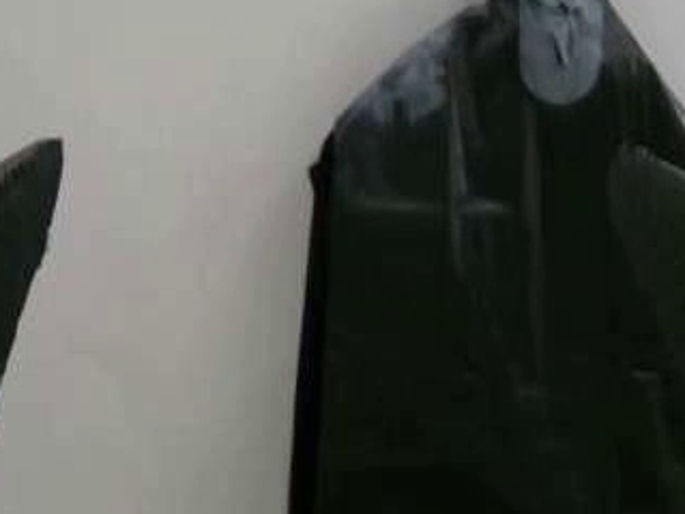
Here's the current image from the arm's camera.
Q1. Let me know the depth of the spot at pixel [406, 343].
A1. about 19.6 inches

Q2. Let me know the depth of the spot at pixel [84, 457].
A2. about 19.4 inches

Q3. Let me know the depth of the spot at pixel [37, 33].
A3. about 16.8 inches

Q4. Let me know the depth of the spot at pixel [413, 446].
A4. about 20.5 inches

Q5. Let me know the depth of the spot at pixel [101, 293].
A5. about 18.6 inches

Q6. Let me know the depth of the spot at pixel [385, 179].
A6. about 18.3 inches

